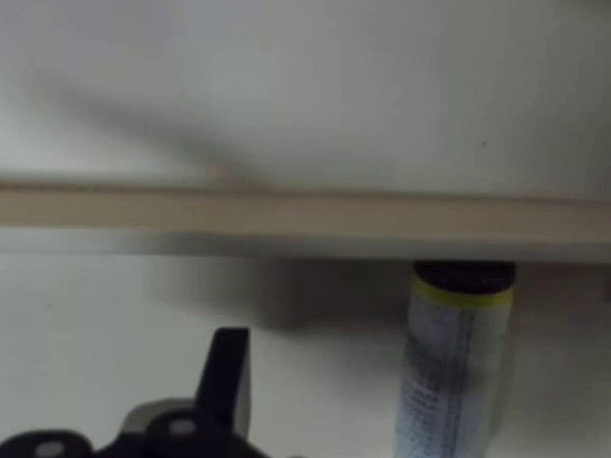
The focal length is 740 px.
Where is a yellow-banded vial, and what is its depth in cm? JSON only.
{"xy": [449, 388], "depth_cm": 17.6}
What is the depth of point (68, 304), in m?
0.17
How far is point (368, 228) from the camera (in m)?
0.16
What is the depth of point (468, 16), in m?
0.16
